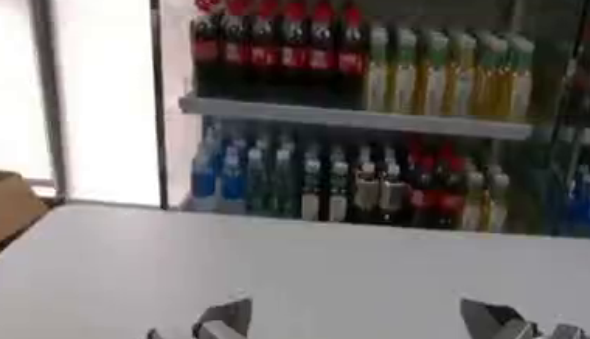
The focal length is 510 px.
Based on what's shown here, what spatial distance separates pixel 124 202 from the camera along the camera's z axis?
2.194 metres

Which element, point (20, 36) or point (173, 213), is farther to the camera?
point (20, 36)

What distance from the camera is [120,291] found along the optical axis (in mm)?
427

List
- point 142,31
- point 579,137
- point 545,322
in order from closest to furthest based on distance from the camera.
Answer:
point 545,322
point 579,137
point 142,31

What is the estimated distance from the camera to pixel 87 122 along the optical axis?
6.836 ft

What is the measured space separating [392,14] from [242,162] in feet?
2.101

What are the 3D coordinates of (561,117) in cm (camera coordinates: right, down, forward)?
(62.3, -12.2, 116.0)

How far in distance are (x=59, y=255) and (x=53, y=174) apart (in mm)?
1806

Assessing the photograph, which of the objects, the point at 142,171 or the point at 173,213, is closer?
the point at 173,213

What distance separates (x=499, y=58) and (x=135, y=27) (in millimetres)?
1316

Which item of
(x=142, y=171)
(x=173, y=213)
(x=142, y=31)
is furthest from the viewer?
(x=142, y=171)

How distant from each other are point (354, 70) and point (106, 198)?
1.362 metres

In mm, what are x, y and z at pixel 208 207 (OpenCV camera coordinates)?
(-233, 104, 1417)

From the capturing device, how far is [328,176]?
139.4cm

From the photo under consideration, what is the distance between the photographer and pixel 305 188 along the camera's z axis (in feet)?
4.507

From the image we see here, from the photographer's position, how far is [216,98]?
4.265 feet

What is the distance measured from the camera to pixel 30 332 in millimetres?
377

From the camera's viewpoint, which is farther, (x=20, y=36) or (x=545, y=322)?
(x=20, y=36)

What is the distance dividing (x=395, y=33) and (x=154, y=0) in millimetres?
585

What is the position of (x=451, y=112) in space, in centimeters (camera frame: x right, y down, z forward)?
(39.8, -14.4, 128.4)

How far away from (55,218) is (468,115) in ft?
3.381

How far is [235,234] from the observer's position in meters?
0.529

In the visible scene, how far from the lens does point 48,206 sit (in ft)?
7.159
